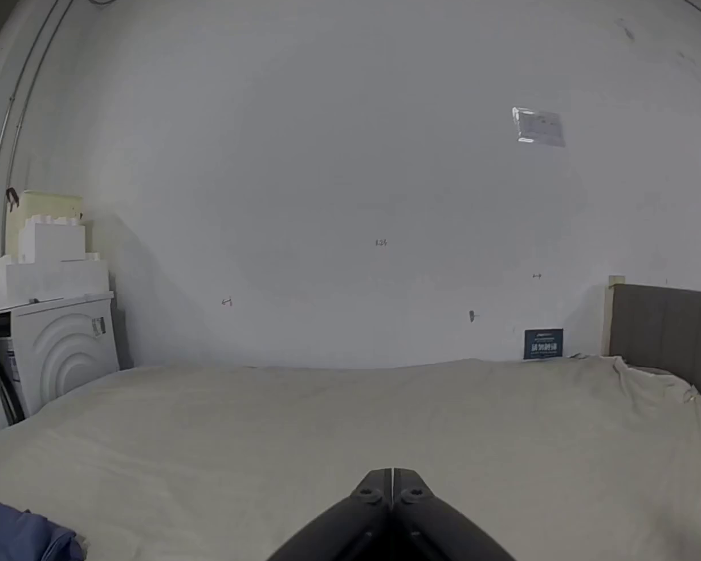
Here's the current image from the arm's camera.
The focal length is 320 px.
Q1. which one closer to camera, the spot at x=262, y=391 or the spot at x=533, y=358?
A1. Between the spot at x=533, y=358 and the spot at x=262, y=391, the nearer to the camera turns out to be the spot at x=262, y=391.

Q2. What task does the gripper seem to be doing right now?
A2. No clear task is under way, as the gripper is closed and isn't holding anything visible.

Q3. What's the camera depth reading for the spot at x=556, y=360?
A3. The depth at the spot at x=556, y=360 is 1014 mm.

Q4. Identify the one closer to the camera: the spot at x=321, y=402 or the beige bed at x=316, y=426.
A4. Of the spot at x=321, y=402 and the beige bed at x=316, y=426, the one in front from the camera's view is the beige bed at x=316, y=426.

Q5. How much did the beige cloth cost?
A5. The photo can't show that.

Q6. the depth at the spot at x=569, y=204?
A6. In camera coordinates, the spot at x=569, y=204 has a depth of 1097 mm.

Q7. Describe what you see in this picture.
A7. A black gripper points over a wide surface covered in beige cloth, with a plain pale wall behind it, white items stacked on the left, a dark panel on the right and some dark blue fabric in the lower left corner.

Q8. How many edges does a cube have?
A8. Twelve edges.

